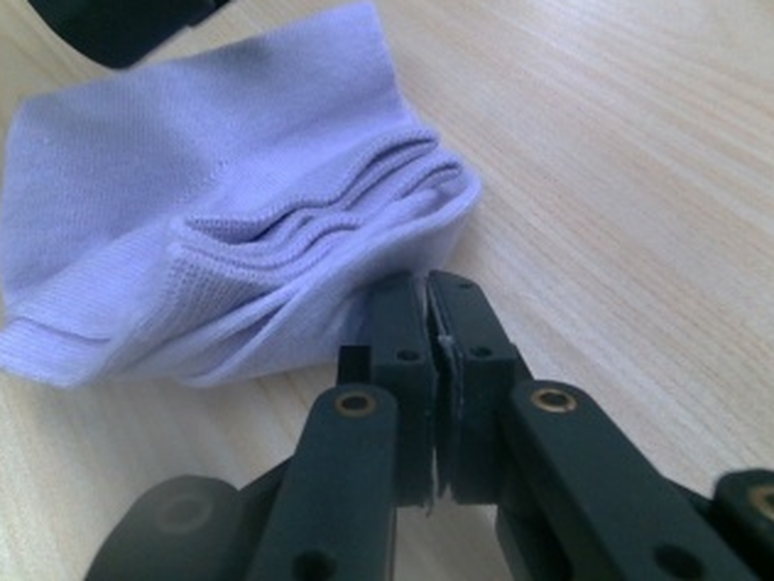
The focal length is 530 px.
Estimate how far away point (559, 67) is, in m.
0.149
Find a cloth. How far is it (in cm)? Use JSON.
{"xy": [231, 180], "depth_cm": 12.4}
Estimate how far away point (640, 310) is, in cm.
11.4
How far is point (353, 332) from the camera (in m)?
0.088
